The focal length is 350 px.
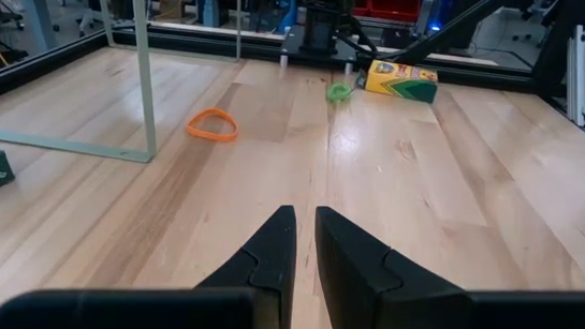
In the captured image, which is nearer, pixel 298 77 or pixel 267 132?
pixel 267 132

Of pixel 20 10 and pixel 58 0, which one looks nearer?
pixel 20 10

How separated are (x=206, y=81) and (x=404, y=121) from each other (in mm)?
271

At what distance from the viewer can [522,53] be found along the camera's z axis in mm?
3742

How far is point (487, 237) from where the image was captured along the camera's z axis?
0.901ft

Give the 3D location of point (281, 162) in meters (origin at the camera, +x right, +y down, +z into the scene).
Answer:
(-0.011, -0.002, 0.333)

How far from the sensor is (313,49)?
0.574 m

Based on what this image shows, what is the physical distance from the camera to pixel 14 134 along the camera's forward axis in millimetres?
322

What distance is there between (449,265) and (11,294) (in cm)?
27.5

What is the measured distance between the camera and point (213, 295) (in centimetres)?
3.5

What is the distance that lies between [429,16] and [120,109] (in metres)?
3.644

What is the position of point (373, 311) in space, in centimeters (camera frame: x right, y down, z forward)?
(1.4, 2.6, 6.1)

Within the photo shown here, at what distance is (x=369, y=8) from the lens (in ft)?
11.627

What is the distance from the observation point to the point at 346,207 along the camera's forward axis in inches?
11.31

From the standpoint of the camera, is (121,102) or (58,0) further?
(58,0)

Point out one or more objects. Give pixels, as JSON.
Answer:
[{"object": "orange band", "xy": [210, 126]}]

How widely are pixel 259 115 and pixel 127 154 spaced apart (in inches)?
6.21

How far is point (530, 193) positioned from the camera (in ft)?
1.094
